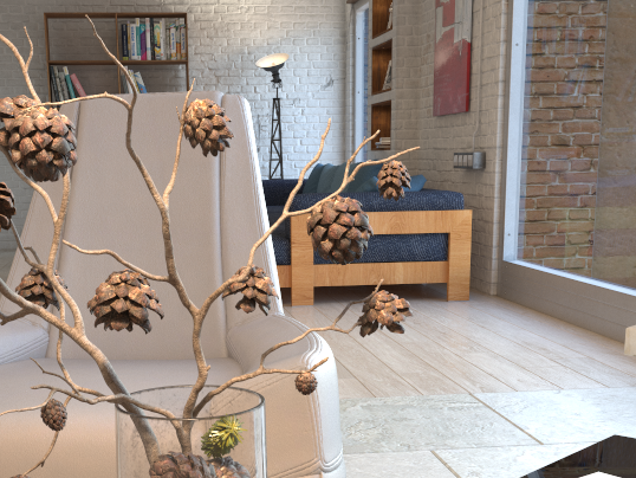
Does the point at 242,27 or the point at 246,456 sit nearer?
the point at 246,456

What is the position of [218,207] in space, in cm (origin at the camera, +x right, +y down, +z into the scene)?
(-23, -7, 235)

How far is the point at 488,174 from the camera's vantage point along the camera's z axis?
649 cm

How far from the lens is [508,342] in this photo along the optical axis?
4.81 m

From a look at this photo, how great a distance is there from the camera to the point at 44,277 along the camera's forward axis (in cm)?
83

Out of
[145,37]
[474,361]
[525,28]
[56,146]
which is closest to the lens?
[56,146]

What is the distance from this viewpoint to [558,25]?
5.74 meters

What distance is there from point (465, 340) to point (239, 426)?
13.8ft

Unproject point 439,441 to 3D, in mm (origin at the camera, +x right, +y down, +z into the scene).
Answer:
(369, 613, 3099)

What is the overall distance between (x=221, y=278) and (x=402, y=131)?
5.88 meters

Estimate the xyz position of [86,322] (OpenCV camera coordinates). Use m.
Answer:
(-0.53, 0.19, 2.33)

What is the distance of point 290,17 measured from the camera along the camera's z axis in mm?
10611

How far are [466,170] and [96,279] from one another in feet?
15.9

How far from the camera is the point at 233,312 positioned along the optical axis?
2278 millimetres

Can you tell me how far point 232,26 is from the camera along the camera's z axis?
10.5m

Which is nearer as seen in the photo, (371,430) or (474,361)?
(371,430)

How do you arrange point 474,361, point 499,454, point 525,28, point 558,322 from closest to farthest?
point 499,454 < point 474,361 < point 558,322 < point 525,28

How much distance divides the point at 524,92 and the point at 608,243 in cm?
141

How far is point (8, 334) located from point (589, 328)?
3.52m

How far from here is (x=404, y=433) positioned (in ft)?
10.5

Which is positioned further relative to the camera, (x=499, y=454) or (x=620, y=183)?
(x=620, y=183)

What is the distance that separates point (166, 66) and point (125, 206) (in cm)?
827

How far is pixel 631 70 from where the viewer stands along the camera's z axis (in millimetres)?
4910
